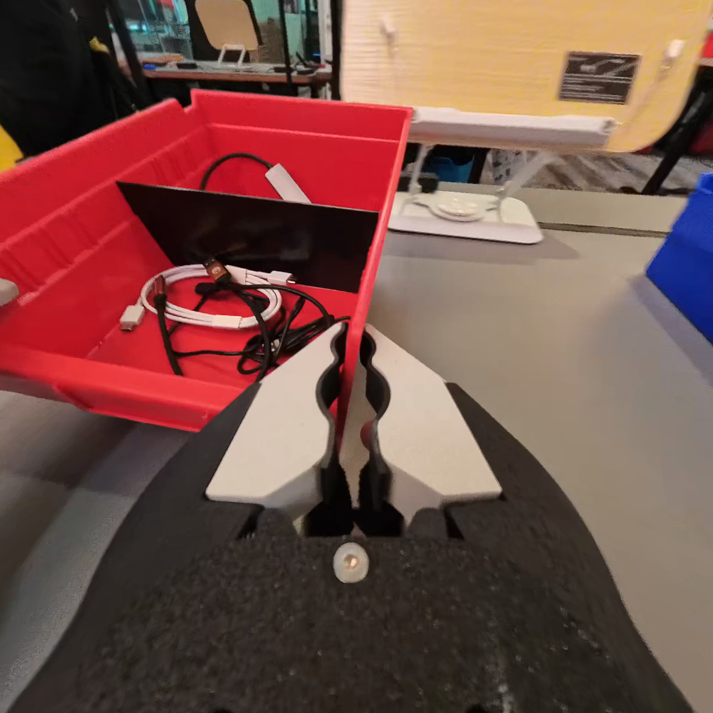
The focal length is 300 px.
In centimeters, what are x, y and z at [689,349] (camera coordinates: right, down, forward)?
(30.3, -0.6, 27.2)

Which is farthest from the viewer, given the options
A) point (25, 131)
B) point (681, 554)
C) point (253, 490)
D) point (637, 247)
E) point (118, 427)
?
point (25, 131)

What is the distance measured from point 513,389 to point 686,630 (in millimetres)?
145

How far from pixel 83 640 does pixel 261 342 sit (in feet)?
0.59

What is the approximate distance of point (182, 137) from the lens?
27.4cm

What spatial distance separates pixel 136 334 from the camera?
23.0 centimetres

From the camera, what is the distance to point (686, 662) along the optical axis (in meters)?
0.13

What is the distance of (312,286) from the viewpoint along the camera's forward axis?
0.881ft

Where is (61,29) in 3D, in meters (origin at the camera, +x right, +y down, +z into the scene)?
(-0.675, -0.746, 0.683)

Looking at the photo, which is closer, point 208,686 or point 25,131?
point 208,686

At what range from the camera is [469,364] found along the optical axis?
25.5 centimetres

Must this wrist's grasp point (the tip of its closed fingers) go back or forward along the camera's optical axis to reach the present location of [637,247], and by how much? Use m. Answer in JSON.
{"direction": "forward", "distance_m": 0.251}

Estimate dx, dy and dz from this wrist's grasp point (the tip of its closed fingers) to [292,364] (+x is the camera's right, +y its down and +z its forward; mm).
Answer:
(-21, 18, -49)

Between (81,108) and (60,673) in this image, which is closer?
(60,673)

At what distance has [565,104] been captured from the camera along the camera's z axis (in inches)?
12.01

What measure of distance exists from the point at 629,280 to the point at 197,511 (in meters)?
0.47

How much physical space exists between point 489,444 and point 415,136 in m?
0.36

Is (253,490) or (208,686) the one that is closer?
(208,686)

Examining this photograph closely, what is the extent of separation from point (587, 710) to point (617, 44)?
48.2 centimetres

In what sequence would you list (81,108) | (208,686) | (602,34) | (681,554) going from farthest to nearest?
(81,108)
(602,34)
(681,554)
(208,686)

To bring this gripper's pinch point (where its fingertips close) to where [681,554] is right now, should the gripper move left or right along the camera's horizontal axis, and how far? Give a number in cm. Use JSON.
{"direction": "right", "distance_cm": 17.8}

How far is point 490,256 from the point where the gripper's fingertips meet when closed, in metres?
0.31

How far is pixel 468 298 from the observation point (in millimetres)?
318

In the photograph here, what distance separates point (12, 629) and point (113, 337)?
0.553ft

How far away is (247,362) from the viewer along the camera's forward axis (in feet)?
0.71

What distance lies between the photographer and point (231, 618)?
4.3 cm

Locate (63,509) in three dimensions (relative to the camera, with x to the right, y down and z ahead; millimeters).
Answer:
(-167, 88, 171)
